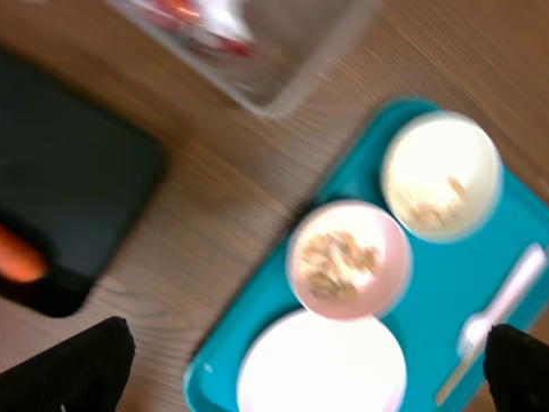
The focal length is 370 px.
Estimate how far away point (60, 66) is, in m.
0.33
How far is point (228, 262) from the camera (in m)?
0.39
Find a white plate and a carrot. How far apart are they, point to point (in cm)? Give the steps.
White plate: pixel (323, 364), depth ≈ 42.0 cm
Carrot: pixel (7, 255), depth ≈ 32.6 cm
Difference in the image plane ≈ 31.3 cm
Depth difference = 42.0 - 32.6 = 9.4 cm
Straight-line distance = sqrt(difference in the image plane^2 + depth difference^2) = sqrt(31.3^2 + 9.4^2) = 32.7 cm
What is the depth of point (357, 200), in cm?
39.4
